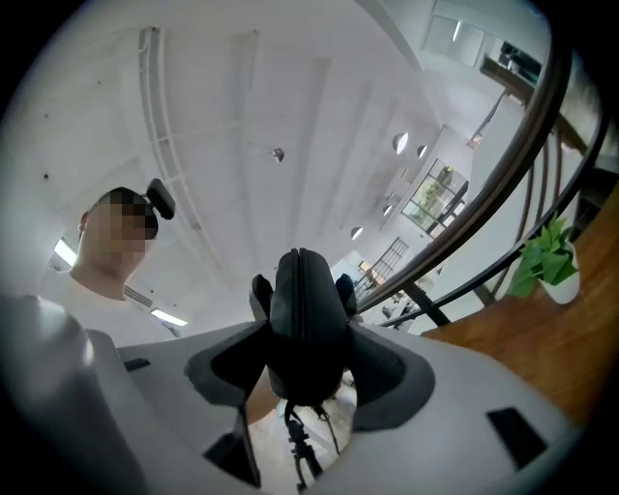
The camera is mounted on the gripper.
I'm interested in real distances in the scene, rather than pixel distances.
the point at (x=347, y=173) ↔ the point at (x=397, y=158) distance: 2.52 metres.
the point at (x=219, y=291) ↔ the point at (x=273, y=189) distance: 3.30 metres.
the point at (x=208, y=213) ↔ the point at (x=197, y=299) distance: 2.68 metres.
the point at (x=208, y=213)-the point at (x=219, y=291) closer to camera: The point at (x=208, y=213).
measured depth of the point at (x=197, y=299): 3.42 metres.
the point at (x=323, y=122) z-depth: 2.42 metres.
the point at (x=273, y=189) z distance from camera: 2.94 metres.
